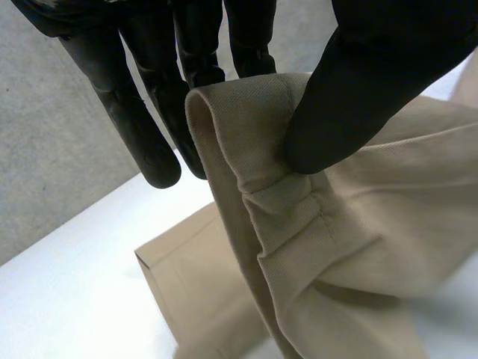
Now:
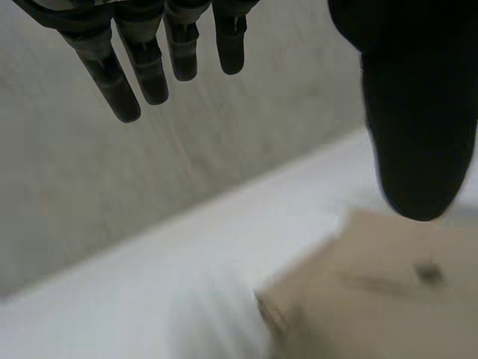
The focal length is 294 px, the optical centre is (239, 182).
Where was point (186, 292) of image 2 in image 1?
[142, 242]
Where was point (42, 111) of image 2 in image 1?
out of view
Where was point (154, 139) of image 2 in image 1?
[82, 122]
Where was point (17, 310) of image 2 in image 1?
out of view
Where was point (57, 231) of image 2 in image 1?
[2, 221]
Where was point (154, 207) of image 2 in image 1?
[95, 184]
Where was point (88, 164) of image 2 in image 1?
[21, 153]
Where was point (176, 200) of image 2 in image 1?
[114, 174]
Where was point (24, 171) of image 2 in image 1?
out of view
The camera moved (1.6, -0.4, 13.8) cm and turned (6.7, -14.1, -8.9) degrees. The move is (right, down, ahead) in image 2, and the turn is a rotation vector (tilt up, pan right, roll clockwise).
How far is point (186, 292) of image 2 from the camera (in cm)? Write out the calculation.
In image 1: (142, 242)
Lens distortion: small
With the camera's turn undone = (142, 242) rotated by (-6.7, 14.1, 8.9) degrees = (205, 265)
Shift in y = 265 - 292 = -27 px
Pixels from centre = 265 - 182 = 83 px
Depth = (focal length × move down - pixels from centre × move ahead) / shift = (294 × (-0.4) - 83 × 13.8) / (-27) = (-117.6 - 1145.4) / (-27) = -1263 / (-27) = 46.8 cm
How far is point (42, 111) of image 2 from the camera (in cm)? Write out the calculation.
In image 1: out of view, so can't triangulate
Depth ≈ 58.9 cm
